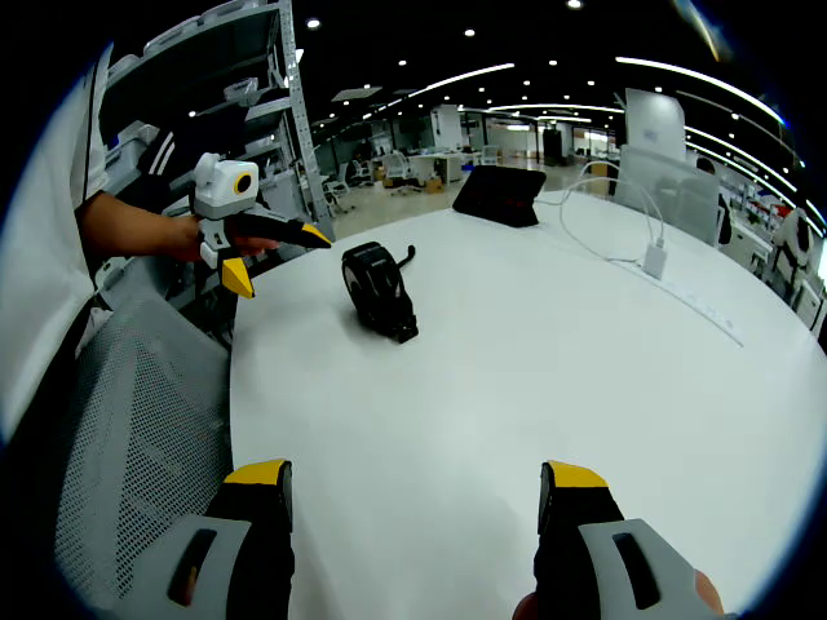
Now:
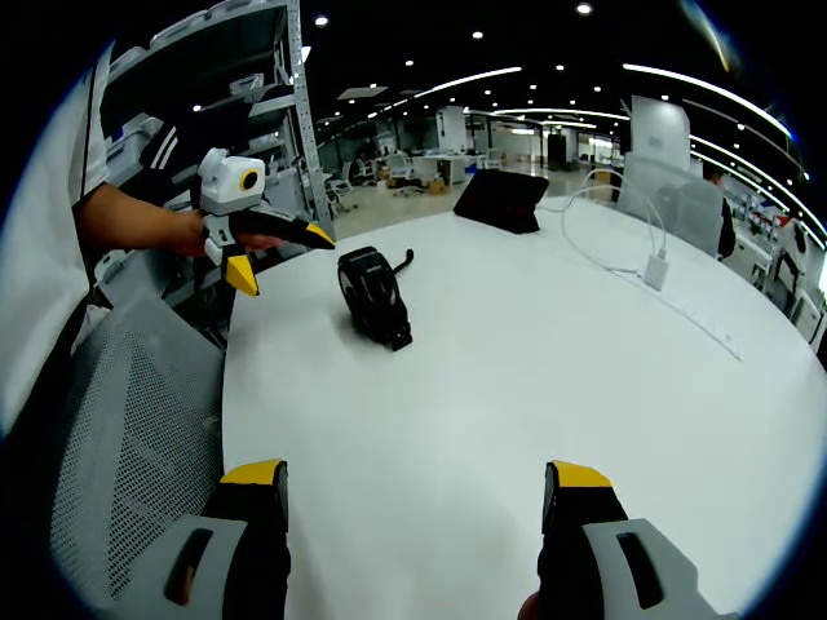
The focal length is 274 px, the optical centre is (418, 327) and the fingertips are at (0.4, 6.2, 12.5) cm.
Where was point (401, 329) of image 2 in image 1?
[406, 321]
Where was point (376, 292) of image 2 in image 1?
[381, 286]
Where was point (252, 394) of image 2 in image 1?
[257, 393]
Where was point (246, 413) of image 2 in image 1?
[253, 414]
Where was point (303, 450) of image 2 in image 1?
[308, 448]
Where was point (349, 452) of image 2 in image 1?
[357, 447]
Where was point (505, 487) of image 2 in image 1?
[508, 485]
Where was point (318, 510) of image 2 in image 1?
[326, 509]
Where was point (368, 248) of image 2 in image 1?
[372, 243]
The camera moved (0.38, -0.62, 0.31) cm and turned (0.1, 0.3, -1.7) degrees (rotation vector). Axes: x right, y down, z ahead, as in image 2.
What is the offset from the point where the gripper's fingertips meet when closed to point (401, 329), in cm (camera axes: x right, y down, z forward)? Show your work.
Match in image 1: (406, 321)
Lens distortion: small
Without the rotation = (406, 321) rotated by (-0.1, -0.3, 1.7) degrees = (405, 321)
Parallax in y = 321 - 329 = -8 px, too small to triangulate
Depth by eye ≈ 27.3 cm
Right of the camera = (x - centre x) × depth / focal length = (401 - 418) × 27.3 / 274 = -1.7 cm
Down from the camera = (y - centre y) × depth / focal length = (329 - 327) × 27.3 / 274 = 0.2 cm
Offset = (right, down, depth) - fingertips = (-1.7, 0.2, 27.3) - (0.4, 6.2, 12.5) = (-2.1, -6.0, 14.8) cm
Between the fingers? no
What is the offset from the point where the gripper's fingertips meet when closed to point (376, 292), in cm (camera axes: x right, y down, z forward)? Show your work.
Match in image 1: (381, 286)
Lens distortion: small
Without the rotation = (381, 286) rotated by (-0.1, -0.3, 1.7) degrees = (381, 285)
Parallax in y = 285 - 292 = -7 px, too small to triangulate
Depth by eye ≈ 25.5 cm
Right of the camera = (x - centre x) × depth / focal length = (376 - 418) × 25.5 / 274 = -3.9 cm
Down from the camera = (y - centre y) × depth / focal length = (292 - 327) × 25.5 / 274 = -3.3 cm
Offset = (right, down, depth) - fingertips = (-3.9, -3.3, 25.5) - (0.4, 6.2, 12.5) = (-4.3, -9.5, 13.0) cm
Between the fingers? no
